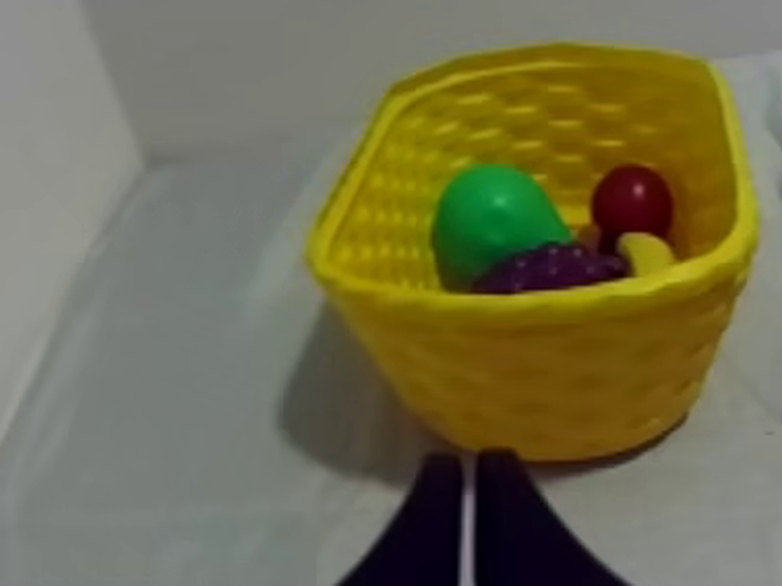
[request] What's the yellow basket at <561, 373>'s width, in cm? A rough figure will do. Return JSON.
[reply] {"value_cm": 18}
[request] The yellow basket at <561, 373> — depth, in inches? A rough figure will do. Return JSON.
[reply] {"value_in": 12}
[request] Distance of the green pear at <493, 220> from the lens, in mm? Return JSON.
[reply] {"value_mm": 395}
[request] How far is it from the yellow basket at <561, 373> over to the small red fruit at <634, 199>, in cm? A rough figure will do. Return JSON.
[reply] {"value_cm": 17}
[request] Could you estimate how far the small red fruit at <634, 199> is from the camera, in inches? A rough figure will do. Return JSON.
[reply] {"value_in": 18}
